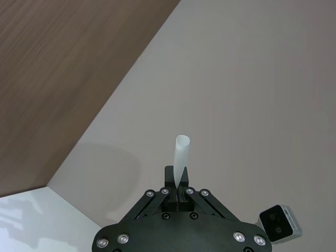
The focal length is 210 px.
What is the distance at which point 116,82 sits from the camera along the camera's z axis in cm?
73.7

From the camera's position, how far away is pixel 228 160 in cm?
70.0

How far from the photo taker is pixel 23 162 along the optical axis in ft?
1.788

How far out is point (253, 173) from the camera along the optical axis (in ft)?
2.256

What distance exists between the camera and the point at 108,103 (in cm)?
76.2

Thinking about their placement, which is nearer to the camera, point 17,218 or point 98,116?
point 17,218

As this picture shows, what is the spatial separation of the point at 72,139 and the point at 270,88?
2.299ft

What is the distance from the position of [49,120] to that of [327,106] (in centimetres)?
85.4

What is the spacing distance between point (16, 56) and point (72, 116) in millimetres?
294

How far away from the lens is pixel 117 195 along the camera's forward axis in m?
0.737

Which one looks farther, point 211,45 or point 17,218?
point 211,45

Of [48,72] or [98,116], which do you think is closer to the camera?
[48,72]

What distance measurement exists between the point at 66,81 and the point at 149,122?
31.7 centimetres

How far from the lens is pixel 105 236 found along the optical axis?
0.106 m

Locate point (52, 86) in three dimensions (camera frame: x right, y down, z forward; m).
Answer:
(-0.262, -0.094, 0.466)

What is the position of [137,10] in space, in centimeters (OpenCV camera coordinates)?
(-8.4, -32.7, 57.3)

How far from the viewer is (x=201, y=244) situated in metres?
0.104
